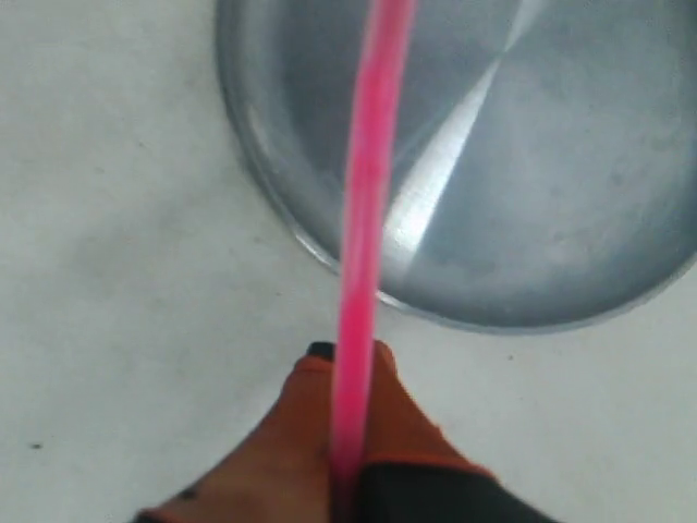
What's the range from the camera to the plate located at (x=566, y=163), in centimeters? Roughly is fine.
25 centimeters
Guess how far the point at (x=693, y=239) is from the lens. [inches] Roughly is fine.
10 inches
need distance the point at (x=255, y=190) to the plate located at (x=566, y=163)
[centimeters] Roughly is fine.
14 centimeters
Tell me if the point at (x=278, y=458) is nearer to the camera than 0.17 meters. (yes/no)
yes
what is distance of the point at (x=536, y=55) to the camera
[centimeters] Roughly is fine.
25 centimeters
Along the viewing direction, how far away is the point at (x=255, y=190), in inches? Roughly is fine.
9 inches
